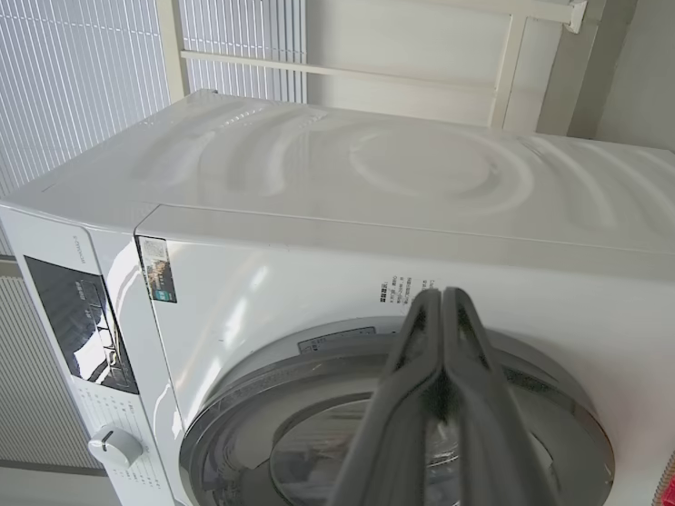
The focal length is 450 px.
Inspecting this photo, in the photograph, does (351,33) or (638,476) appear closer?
(638,476)

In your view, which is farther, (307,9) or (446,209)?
(307,9)

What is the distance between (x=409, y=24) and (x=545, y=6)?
32.7 cm

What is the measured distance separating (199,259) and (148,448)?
0.29 m

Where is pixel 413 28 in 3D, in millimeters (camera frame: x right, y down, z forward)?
(183, -556, 1056)

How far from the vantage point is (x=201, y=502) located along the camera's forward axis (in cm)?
52.7

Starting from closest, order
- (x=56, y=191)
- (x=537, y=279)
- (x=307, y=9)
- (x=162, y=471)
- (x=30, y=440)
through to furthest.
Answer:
1. (x=537, y=279)
2. (x=56, y=191)
3. (x=162, y=471)
4. (x=307, y=9)
5. (x=30, y=440)

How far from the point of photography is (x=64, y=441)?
2.08m

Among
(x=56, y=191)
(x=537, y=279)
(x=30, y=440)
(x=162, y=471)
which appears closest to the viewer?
(x=537, y=279)

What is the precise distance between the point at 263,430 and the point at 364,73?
2.958 feet

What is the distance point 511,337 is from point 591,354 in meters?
0.09

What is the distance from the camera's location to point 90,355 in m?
0.52

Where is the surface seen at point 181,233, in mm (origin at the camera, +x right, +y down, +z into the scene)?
(-132, -17, 415)

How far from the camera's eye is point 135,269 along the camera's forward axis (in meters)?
0.44

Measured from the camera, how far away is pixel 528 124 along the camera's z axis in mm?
1115

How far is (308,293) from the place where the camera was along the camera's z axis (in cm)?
42.2

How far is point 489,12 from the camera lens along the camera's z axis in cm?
95.8

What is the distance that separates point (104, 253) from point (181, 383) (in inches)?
6.45

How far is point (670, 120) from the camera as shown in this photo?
72.1 centimetres

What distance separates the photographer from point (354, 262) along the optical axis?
39.3cm

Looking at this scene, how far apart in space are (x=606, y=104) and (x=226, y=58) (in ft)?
3.09

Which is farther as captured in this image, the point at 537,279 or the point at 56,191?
the point at 56,191

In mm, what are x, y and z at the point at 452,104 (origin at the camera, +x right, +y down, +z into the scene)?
(301, -396, 1130)
